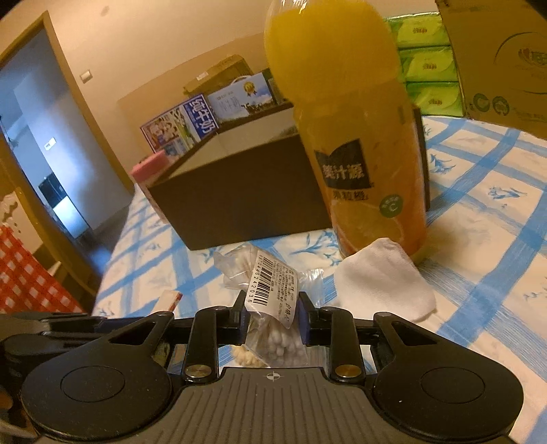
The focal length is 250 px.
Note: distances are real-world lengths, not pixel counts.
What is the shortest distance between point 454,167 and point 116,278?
58.9 cm

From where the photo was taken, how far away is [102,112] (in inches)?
52.25

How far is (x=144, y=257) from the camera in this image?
1.393 feet

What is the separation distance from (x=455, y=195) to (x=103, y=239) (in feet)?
10.47

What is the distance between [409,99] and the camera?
132mm

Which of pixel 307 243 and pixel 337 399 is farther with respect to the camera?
pixel 307 243

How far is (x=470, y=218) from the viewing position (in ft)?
0.69

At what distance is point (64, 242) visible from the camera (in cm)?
149.4

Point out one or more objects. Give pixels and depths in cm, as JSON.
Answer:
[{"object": "white folded cloth", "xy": [379, 278], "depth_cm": 18.1}]

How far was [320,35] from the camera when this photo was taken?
0.355ft

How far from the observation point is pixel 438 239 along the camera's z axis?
0.21 meters

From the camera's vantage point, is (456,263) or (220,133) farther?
(220,133)

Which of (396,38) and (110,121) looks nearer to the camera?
(396,38)

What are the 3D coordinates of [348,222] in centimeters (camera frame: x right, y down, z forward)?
(5.6, -1.0, 18.4)

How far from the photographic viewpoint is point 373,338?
0.09m

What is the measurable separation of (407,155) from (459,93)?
1.479 feet

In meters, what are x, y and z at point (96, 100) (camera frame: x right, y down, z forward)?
(-1.221, -0.943, 1.268)

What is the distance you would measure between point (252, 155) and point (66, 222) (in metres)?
3.38
